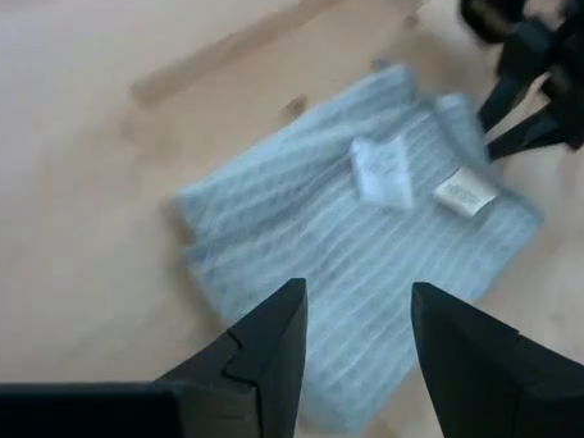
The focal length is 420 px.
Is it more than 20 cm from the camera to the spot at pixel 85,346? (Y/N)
N

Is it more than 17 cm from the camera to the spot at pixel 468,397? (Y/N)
N

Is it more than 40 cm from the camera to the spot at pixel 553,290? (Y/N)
N

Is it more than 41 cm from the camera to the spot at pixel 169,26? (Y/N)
N

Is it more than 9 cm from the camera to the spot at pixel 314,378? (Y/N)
Y

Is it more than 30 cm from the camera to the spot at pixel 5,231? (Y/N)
N

